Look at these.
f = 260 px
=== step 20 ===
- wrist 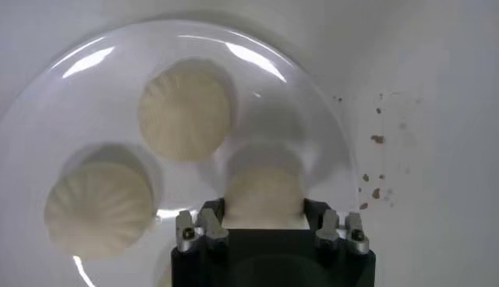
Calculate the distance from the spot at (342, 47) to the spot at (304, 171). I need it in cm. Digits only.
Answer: 13.2
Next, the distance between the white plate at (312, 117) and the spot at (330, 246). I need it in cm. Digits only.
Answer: 13.1
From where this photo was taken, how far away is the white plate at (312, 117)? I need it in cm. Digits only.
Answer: 24.7
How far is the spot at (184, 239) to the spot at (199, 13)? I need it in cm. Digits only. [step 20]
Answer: 20.7
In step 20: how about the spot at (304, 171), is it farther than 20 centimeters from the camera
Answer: Yes.
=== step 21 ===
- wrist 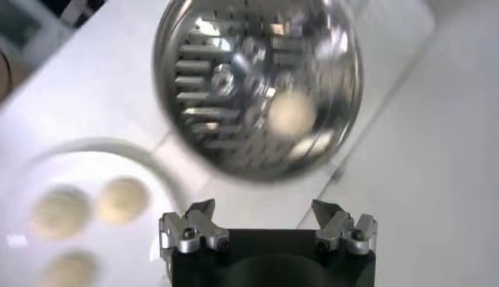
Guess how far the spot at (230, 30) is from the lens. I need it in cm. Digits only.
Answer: 40.8
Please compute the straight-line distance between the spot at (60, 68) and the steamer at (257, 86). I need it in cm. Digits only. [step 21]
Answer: 36.7
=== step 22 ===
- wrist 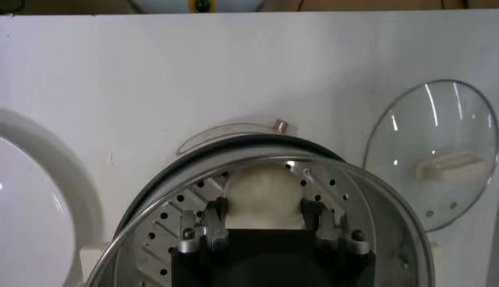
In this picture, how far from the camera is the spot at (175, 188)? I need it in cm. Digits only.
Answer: 20.5
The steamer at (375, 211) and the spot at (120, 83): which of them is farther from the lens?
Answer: spot at (120, 83)
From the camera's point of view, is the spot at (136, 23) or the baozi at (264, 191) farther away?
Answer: spot at (136, 23)
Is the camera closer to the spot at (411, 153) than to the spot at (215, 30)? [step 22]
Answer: No.
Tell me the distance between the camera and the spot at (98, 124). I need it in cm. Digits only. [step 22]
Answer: 34.7
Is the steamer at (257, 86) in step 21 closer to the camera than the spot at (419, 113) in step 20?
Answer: No.
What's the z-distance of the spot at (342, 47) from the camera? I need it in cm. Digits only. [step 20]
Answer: 26.0
